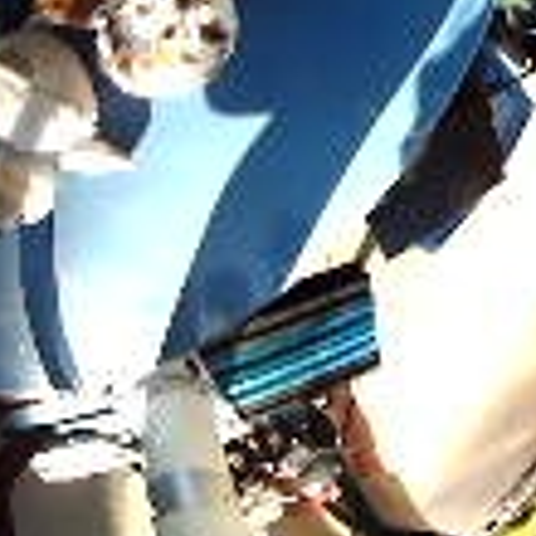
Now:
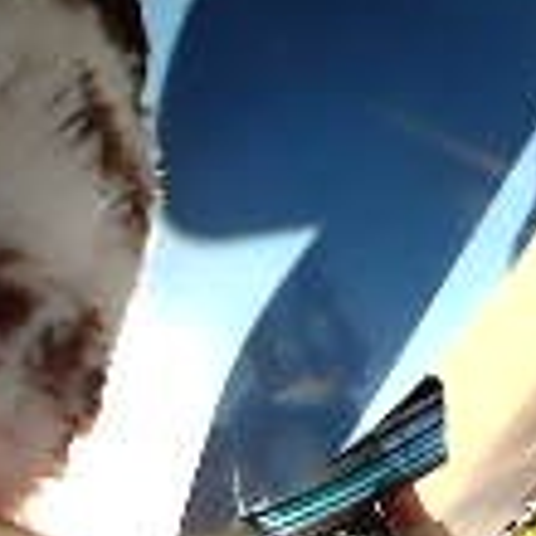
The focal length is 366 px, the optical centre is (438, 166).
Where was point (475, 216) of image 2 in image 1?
[369, 128]
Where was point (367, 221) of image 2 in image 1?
[303, 117]
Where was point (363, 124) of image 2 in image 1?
[301, 66]
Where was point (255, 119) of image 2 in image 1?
[251, 58]
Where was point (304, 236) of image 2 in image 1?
[269, 119]
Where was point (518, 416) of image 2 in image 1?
[494, 408]
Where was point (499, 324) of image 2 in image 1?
[471, 309]
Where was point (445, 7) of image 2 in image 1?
[345, 10]
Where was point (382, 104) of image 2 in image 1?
[311, 57]
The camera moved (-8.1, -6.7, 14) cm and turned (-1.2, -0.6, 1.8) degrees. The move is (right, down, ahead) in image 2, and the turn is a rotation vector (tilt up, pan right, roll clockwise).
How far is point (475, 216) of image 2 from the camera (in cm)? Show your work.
Match in image 1: (369, 128)
Lens distortion: small
Corrected for the turn = (369, 128) rotated by (1.2, 0.6, -1.8) degrees = (372, 122)
Parallax in x = 372 − 475 = -103 px
Pixels from centre = 372 − 438 = -66 px
Depth = (focal length × move right − pixels from centre × move ahead) / parallax = (366 × (-8.1) − (-66) × 14) / (-103) = (-2964.6 − (-924)) / (-103) = -2040.6 / (-103) = 19.8 cm
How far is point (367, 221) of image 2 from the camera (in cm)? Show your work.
Match in image 1: (303, 117)
Lens distortion: small
Corrected for the turn = (303, 117) rotated by (1.2, 0.6, -1.8) degrees = (305, 114)
Parallax in y = 114 − 221 = -107 px
Pixels from centre = 114 − 166 = -52 px
Depth = (focal length × move down − pixels from centre × move ahead) / parallax = (366 × (-6.7) − (-52) × 14) / (-107) = (-2452.2 − (-728)) / (-107) = -1724.2 / (-107) = 16.1 cm
